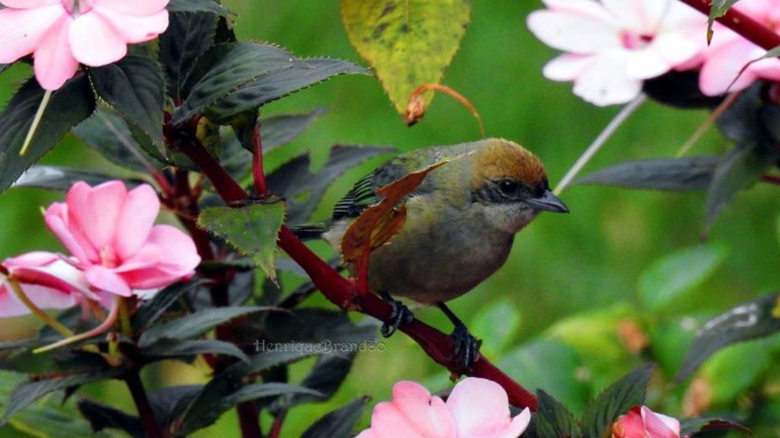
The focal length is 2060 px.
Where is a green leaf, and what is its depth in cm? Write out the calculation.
Pixel: (253, 79)
Edge pixels: (172, 114), (359, 66)
Span in pixels = √((359 - 172)² + (114 - 66)²) = 193 px
Actual span ≈ 4.5 cm
Depth = focal length × actual span / span in pixels = 2060 × 4.5 / 193 = 48.0 cm
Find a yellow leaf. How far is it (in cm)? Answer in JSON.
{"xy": [403, 25], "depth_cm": 54.3}
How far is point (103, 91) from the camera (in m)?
0.463
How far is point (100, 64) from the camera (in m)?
0.455
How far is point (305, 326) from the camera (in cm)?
59.0
